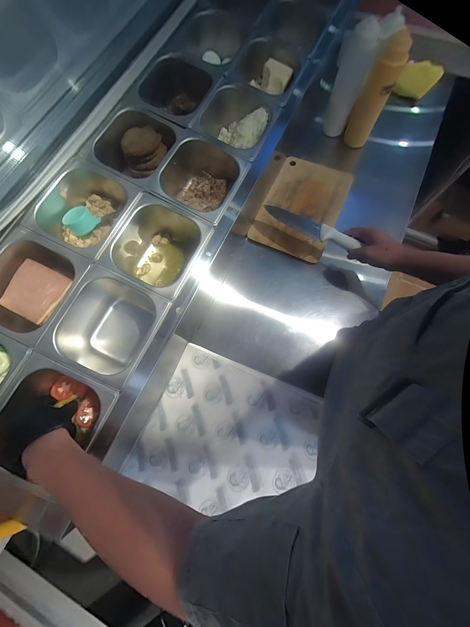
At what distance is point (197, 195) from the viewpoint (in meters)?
0.589

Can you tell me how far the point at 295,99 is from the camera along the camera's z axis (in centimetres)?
61.3

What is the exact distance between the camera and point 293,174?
2.220 feet

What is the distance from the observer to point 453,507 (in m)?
0.140

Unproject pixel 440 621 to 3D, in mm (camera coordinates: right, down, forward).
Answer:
(96, 144, 112)

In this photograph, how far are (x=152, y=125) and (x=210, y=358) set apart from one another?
531 mm

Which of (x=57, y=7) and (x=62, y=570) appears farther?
(x=62, y=570)

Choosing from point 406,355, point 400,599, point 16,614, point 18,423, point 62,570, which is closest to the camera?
point 400,599

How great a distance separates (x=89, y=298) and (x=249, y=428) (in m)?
0.413

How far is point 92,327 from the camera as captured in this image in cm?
49.0

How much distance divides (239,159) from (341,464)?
0.570 metres

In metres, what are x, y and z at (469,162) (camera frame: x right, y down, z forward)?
(1.024, -0.659, 1.041)

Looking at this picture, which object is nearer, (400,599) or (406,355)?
(400,599)

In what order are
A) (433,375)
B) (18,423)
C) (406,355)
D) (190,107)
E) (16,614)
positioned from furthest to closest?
(190,107)
(16,614)
(18,423)
(406,355)
(433,375)

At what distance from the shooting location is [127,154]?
1.710 ft

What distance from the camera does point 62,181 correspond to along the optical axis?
481mm

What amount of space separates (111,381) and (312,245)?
543mm

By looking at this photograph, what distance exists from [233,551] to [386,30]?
100.3 cm

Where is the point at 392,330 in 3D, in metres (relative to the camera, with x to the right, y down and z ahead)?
(0.209, 0.022, 0.318)

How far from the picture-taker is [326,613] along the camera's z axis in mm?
143

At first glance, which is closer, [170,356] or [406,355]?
[406,355]

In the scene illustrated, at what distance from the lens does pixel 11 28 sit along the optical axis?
404 millimetres

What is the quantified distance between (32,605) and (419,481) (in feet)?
2.234
